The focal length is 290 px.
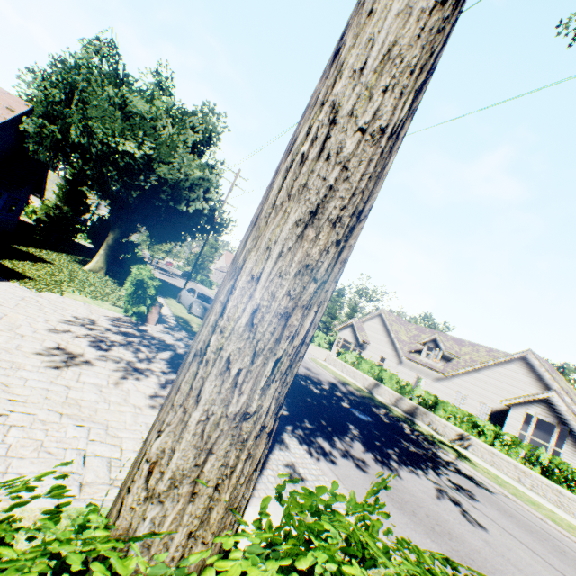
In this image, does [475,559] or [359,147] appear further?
[475,559]

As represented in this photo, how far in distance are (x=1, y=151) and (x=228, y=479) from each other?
24722mm

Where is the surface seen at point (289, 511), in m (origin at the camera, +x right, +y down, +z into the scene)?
(0.01, 1.10, 1.42)

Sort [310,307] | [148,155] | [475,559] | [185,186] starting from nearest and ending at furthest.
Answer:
1. [310,307]
2. [475,559]
3. [148,155]
4. [185,186]

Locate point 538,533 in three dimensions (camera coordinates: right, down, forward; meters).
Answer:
(7.39, 7.23, 8.49)

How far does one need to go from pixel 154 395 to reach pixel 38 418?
2.38 m

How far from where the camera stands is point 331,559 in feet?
3.93

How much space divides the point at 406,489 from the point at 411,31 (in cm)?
923

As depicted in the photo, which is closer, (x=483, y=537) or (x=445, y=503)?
(x=483, y=537)

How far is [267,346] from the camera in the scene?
1150 millimetres

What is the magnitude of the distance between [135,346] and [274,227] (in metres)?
9.46

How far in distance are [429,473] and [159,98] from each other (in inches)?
1013

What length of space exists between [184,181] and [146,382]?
14.0m

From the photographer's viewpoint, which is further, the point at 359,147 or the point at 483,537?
the point at 483,537

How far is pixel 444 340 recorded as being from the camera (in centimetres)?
2859

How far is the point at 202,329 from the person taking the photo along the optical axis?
4.16ft

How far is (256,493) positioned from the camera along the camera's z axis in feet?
15.5

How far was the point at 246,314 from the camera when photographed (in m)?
1.13

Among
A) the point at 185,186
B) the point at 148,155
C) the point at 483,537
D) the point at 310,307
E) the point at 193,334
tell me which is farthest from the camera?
the point at 185,186

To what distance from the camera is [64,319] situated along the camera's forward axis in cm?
869

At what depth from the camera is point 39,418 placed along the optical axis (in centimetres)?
436

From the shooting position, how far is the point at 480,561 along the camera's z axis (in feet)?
18.7

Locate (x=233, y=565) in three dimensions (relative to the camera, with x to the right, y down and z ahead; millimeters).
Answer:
(-191, 974, 1011)
